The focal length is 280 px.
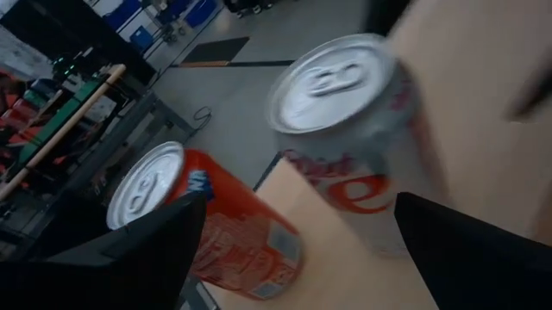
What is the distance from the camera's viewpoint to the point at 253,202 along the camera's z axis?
16.8 cm

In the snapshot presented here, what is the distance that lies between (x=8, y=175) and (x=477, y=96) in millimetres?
2701

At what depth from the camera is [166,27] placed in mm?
3760

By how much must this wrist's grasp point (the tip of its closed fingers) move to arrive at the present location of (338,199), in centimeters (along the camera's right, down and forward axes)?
(1.6, -0.1, 1.0)

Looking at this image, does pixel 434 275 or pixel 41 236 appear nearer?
pixel 434 275

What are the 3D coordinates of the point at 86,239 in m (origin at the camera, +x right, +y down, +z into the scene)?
(-1.281, 0.550, 1.851)

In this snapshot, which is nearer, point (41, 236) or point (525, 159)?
point (525, 159)

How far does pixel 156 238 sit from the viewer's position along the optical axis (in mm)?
71

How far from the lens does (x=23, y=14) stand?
2873 millimetres

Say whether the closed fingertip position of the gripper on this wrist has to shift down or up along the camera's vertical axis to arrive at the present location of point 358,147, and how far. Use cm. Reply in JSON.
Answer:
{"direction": "up", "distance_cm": 2.3}

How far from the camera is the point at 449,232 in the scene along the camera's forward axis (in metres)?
0.079

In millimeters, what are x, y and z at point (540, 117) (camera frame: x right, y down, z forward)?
(165, -25, 174)

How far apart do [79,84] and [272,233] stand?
9.093 ft

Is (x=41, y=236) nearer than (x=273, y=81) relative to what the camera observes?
Yes

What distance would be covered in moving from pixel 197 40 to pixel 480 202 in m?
4.409

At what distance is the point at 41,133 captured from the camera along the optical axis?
7.017 feet

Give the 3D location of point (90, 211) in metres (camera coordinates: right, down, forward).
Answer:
(-1.282, 0.367, 1.896)

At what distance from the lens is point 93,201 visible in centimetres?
192.4

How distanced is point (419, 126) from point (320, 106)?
1.45 inches

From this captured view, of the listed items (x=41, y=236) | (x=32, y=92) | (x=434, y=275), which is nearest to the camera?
(x=434, y=275)

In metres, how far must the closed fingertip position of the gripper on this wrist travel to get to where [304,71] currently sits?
0.059

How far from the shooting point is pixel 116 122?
2499 millimetres

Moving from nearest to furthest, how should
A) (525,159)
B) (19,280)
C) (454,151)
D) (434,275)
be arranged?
1. (19,280)
2. (434,275)
3. (525,159)
4. (454,151)

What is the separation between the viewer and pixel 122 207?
0.471ft

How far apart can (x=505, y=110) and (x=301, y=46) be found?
2.207 metres

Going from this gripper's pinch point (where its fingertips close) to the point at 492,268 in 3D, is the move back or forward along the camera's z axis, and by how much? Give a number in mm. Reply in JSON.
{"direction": "back", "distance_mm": 44}

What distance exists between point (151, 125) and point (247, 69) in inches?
47.42
